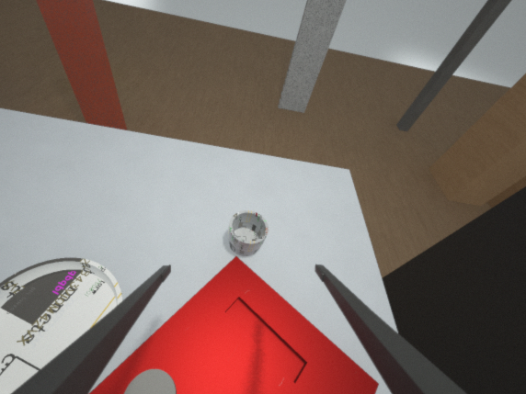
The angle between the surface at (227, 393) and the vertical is 90°.
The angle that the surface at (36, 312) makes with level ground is 0°.
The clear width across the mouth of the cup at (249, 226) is 4 centimeters.
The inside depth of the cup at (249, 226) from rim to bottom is 3 centimeters.
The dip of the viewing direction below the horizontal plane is 47°.
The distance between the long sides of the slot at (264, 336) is 2 centimeters.
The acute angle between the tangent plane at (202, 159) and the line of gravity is 90°.
